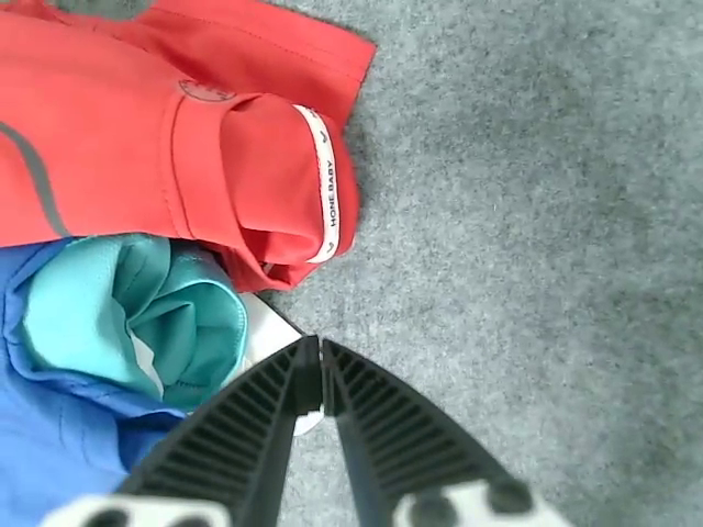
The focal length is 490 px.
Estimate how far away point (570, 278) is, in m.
0.241
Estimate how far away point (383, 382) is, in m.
0.107
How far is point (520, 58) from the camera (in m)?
0.231
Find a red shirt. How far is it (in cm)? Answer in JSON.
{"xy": [187, 120], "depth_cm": 16.9}
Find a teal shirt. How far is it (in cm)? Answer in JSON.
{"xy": [140, 312], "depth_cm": 19.3}
